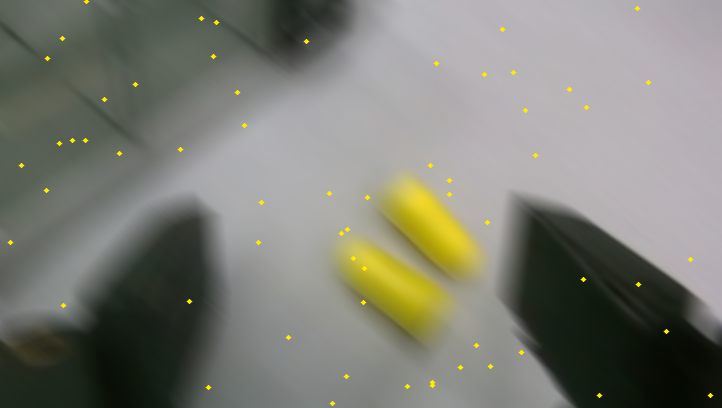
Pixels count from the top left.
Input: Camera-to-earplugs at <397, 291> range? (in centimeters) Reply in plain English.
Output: I'd estimate 11.3 centimeters.
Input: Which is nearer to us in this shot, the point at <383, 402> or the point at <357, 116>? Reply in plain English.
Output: Should be the point at <383, 402>.
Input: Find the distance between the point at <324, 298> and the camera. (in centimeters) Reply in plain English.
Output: Roughly 11.9 centimeters.
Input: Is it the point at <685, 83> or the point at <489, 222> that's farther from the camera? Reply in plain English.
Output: I think the point at <685, 83>.
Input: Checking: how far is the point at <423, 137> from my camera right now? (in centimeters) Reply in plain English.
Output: The camera is 15.3 centimeters from the point at <423, 137>.
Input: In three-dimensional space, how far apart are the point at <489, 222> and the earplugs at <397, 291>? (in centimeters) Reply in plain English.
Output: Roughly 4.3 centimeters in a straight line.
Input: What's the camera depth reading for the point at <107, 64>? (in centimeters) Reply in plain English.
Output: 9.8 centimeters or so.
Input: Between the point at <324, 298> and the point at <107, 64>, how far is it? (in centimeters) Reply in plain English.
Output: 6.9 centimeters or so.
